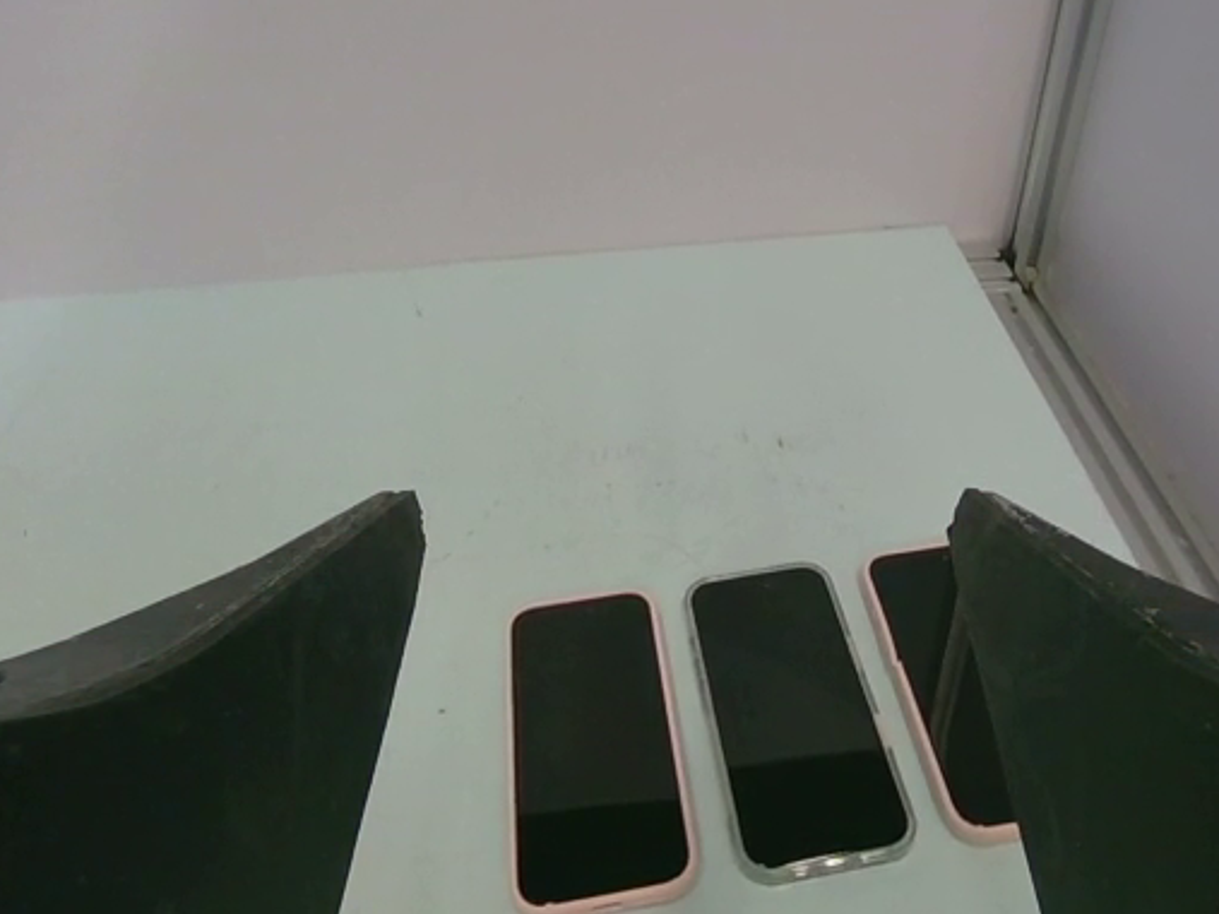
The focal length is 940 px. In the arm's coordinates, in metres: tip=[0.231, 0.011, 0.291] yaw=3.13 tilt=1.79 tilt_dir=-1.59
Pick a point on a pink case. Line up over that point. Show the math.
Pink case: at (657, 893)
Going straight down, the gripper lands: below the image
Error right in the image: about -0.030 m
Error up in the image: about 0.063 m
Image right, in the arm's axes = (cos(yaw), sin(yaw)) = (cos(3.13), sin(3.13)) = (-1.000, 0.012)
Image up, in the arm's axes = (-sin(yaw), cos(yaw)) = (-0.012, -1.000)
Move = error right * image right + error up * image up = -0.030 * (-1.000, 0.012) + 0.063 * (-0.012, -1.000) = (0.029, -0.063) m
New position = tip + move = (0.231, 0.011) + (0.029, -0.063) = (0.260, -0.052) m
Distance to move = sqrt(0.029^2 + (-0.063)^2) = 0.069 m
Lined up before moving (within 0.02 m)? 0.069 >= 0.02, so no
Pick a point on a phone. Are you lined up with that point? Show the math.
Phone: at (816, 797)
Going straight down, the gripper lands: below the image
Error right in the image: about 0.036 m
Error up in the image: about 0.099 m
Image right, in the arm's axes = (cos(yaw), sin(yaw)) = (cos(3.13), sin(3.13)) = (-1.000, 0.012)
Image up, in the arm's axes = (-sin(yaw), cos(yaw)) = (-0.012, -1.000)
Move = error right * image right + error up * image up = 0.036 * (-1.000, 0.012) + 0.099 * (-0.012, -1.000) = (-0.037, -0.099) m
New position = tip + move = (0.231, 0.011) + (-0.037, -0.099) = (0.194, -0.088) m
Distance to move = sqrt((-0.037)^2 + (-0.099)^2) = 0.106 m
Lined up (within 0.02 m)? 0.106 >= 0.02, so no
